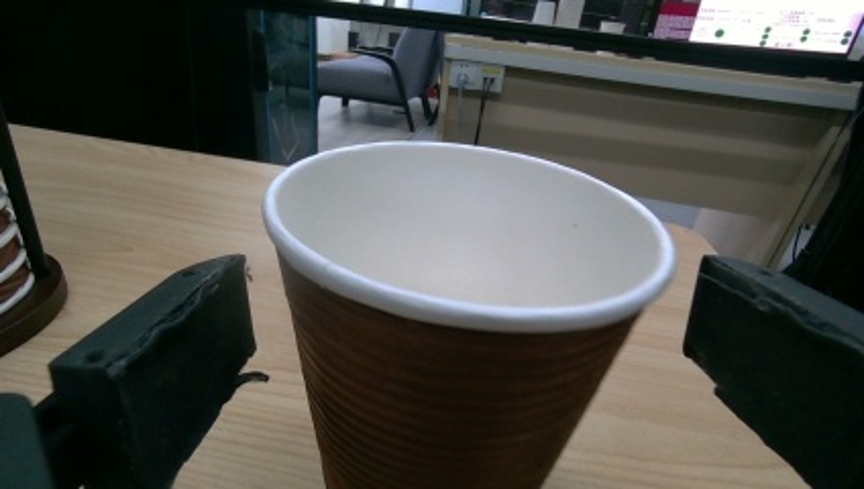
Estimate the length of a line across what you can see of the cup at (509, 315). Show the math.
Physical size ≈ 6.4 cm
Edge pixels: (292, 315), (640, 315)
Apparent size = 640 - 292 = 348 px
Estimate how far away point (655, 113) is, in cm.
136.6
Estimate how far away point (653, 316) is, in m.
0.263
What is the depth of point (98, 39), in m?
1.206
